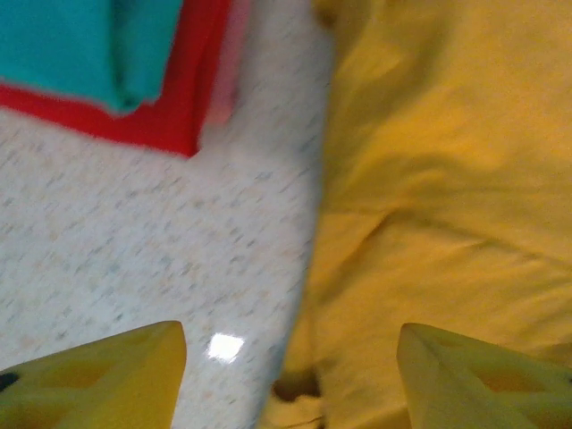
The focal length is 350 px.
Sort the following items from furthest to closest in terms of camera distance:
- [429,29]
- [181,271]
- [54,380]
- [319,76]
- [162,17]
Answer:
[181,271]
[319,76]
[429,29]
[162,17]
[54,380]

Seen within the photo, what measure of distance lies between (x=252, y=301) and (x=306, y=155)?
0.072 meters

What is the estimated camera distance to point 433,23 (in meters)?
0.120

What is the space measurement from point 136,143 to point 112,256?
6.9 cm

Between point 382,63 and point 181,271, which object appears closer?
point 382,63

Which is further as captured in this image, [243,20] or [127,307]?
[127,307]

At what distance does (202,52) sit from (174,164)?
5.7cm

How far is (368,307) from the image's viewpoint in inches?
5.96

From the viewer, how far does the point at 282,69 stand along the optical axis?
0.487 feet

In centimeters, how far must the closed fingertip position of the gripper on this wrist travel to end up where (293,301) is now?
6.9

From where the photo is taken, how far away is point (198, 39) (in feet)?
0.378

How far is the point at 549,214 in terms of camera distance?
0.133 metres

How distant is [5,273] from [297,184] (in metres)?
0.160

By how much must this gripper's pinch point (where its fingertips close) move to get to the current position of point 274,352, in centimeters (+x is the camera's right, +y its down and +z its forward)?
(-0.7, 3.2, 7.3)

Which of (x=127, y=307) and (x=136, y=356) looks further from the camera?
(x=127, y=307)

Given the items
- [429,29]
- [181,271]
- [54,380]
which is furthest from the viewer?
[181,271]

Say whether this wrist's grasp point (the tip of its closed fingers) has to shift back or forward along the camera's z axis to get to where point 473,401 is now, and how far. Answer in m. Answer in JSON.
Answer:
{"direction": "back", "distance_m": 0.036}

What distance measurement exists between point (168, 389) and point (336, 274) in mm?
85

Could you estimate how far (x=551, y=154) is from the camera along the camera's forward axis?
132 mm

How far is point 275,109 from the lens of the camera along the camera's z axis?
0.495ft

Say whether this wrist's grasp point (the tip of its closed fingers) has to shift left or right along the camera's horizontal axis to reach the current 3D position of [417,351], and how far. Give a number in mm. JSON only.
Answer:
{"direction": "right", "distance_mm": 29}

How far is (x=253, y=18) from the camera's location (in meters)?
0.147

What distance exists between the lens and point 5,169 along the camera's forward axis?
0.172m

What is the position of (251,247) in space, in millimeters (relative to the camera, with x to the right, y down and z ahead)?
(-16, 15, 161)

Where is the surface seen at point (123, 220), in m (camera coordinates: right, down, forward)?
(-0.078, 0.003, 0.167)

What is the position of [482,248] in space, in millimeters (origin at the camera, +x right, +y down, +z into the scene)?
(80, 14, 142)

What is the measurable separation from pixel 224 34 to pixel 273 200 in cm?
6.9
